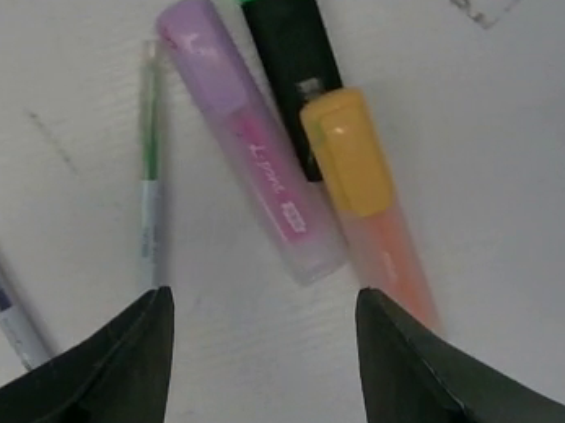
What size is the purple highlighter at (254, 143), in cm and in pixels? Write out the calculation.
True span ≈ 12.0 cm
Opposite edges: (175, 3), (328, 272)
Span in the image = √((328 − 175)² + (272 − 3)²) = 309 px
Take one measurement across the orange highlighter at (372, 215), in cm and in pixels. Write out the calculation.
True span ≈ 2.2 cm
Opposite edges: (343, 226), (400, 206)
Span in the image = √((400 − 343)² + (226 − 206)²) = 60 px
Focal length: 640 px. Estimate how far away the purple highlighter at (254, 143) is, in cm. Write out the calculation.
Depth = focal length × true span / span in the image = 640 × 12.0 / 309 = 24.9 cm
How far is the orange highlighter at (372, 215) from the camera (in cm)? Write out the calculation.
Depth = focal length × true span / span in the image = 640 × 2.2 / 60 = 23.5 cm
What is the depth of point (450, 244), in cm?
26.5
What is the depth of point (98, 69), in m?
0.248
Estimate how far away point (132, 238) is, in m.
0.257
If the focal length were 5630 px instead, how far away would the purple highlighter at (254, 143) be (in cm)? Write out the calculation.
Depth = focal length × true span / span in the image = 5630 × 12.0 / 309 = 218.6 cm
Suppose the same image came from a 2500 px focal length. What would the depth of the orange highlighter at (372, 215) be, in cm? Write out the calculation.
Depth = focal length × true span / span in the image = 2500 × 2.2 / 60 = 91.7 cm
